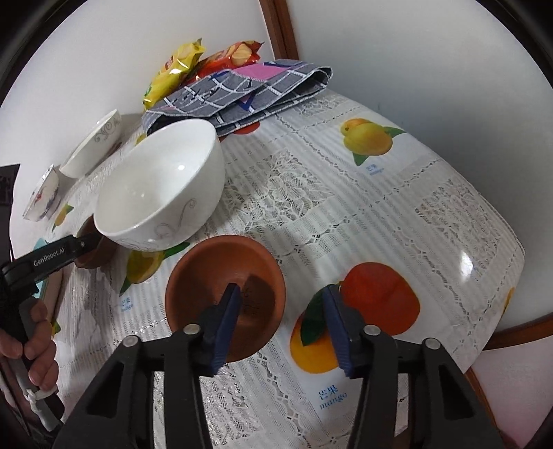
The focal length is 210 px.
distance the spot at x=301, y=94 and the spot at x=346, y=244
(A) 12.5cm
(B) 20.1cm
(C) 32.1cm
B

Estimate the camera's range to the spot at x=301, y=94.
(A) 46.4cm
(B) 22.2cm
(C) 10.6cm
B

Kindly provide the distance between the spot at x=253, y=60 and the spot at x=150, y=89.
(A) 6.1cm
(B) 22.6cm
(C) 43.6cm
(D) 11.7cm
B

Measure how far the spot at x=275, y=280 and the spot at x=390, y=261 are from each other.
(A) 3.8cm
(B) 7.6cm
B

Which one is closer up, the spot at x=275, y=280 or the spot at x=253, y=60?
(A) the spot at x=275, y=280
(B) the spot at x=253, y=60
A

What's the depth of the spot at x=390, y=261 in this frame?
(A) 2.8cm
(B) 12.5cm
(C) 1.4cm
(D) 6.0cm
B

